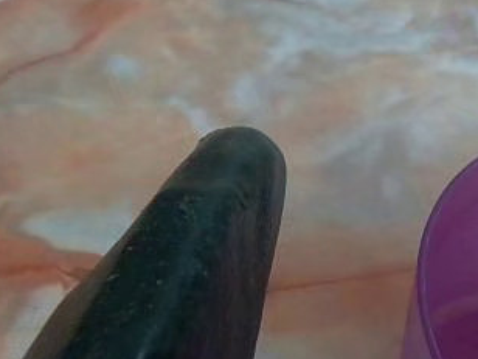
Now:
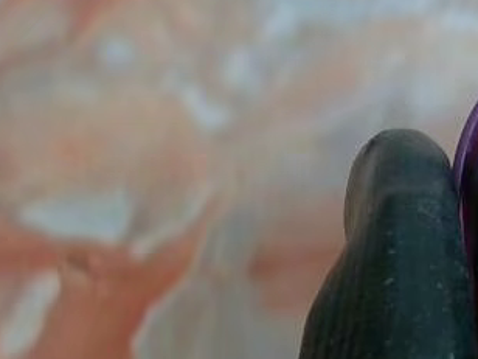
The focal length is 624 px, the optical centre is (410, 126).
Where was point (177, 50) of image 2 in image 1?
[183, 71]
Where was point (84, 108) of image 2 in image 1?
[90, 121]
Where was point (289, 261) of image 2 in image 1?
[289, 286]
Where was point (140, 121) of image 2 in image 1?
[146, 139]
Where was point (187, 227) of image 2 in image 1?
hidden
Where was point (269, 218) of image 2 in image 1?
hidden
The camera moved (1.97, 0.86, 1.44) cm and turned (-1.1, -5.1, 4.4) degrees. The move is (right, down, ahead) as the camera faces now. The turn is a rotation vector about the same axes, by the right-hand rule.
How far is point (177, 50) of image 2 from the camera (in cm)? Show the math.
Same point in image 1: (183, 71)
Lens distortion: small
With the camera's turn undone = (183, 71) rotated by (1.1, 5.1, -4.4) degrees = (240, 76)
Shift in x = 240 - 177 = 63 px
Pixels from centre = 240 - 410 = -170 px
Depth = (focal length * move right - pixels from centre * move ahead) / shift = (624 * 1.97 - (-170) * 1.44) / 63 = (1229.28 - (-244.8)) / 63 = 1474.08 / 63 = 23.4 cm
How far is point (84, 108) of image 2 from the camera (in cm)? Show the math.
Same point in image 1: (90, 121)
Lens distortion: small
With the camera's turn undone = (90, 121) rotated by (1.1, 5.1, -4.4) degrees = (157, 131)
Shift in x = 157 - 84 = 73 px
Pixels from centre = 157 - 410 = -253 px
Depth = (focal length * move right - pixels from centre * move ahead) / shift = (624 * 1.97 - (-253) * 1.44) / 73 = (1229.28 - (-364.32)) / 73 = 1593.6 / 73 = 21.8 cm
